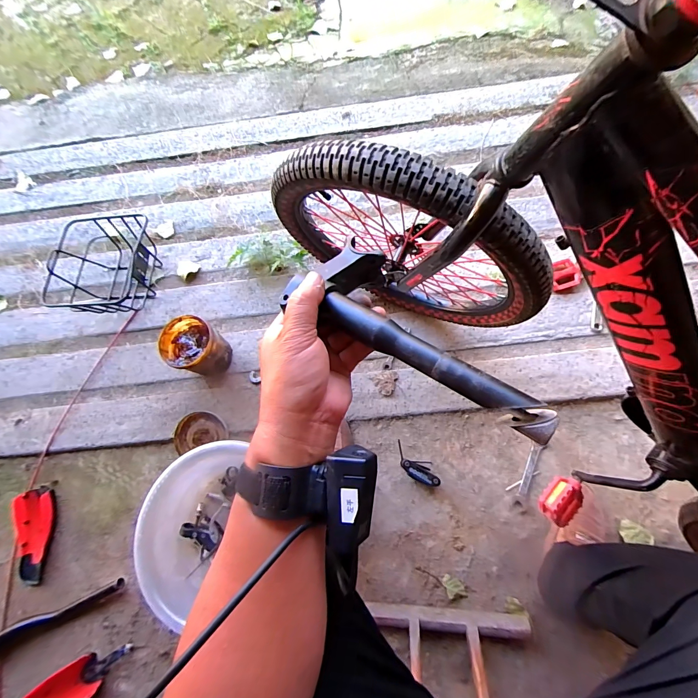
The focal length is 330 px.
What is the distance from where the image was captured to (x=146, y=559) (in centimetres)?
73.9

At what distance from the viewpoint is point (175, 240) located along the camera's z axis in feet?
3.196

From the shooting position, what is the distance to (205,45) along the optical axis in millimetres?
1218

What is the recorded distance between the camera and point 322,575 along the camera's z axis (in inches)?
10.80

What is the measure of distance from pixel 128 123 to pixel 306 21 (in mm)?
762

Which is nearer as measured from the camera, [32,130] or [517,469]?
[517,469]

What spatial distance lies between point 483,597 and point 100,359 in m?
1.146

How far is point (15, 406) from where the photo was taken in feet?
3.391

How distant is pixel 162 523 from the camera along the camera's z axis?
75.9 centimetres

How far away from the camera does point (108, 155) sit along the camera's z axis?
1009 millimetres

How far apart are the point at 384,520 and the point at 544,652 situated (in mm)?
374

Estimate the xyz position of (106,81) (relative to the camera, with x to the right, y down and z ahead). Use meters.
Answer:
(-0.824, -0.906, 1.127)

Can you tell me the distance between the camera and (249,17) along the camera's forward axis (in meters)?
1.243

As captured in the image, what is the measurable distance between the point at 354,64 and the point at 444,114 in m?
0.400

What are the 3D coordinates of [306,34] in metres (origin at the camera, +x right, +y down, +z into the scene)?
(-0.158, -1.160, 1.227)

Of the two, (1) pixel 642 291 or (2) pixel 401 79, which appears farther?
(2) pixel 401 79

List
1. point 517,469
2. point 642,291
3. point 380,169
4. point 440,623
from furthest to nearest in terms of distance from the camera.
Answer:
point 517,469
point 440,623
point 380,169
point 642,291

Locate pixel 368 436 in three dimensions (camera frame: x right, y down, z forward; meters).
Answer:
(0.048, 0.210, 0.808)

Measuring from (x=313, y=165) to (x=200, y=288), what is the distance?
2.119 ft

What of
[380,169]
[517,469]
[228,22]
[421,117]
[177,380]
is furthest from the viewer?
[228,22]

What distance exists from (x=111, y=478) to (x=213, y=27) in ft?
5.233

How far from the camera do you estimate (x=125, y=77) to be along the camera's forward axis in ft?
3.774

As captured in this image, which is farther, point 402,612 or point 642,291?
point 402,612
